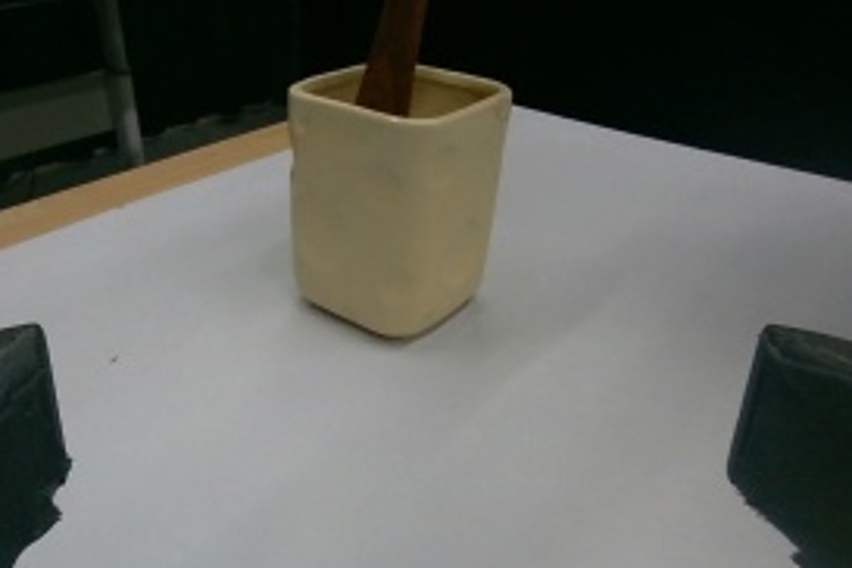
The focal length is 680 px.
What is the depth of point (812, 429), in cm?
7.5
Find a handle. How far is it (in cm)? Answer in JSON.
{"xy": [394, 54], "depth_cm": 30.7}
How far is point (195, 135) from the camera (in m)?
2.372
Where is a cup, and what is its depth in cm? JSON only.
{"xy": [397, 195], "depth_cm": 28.7}
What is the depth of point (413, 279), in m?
0.311
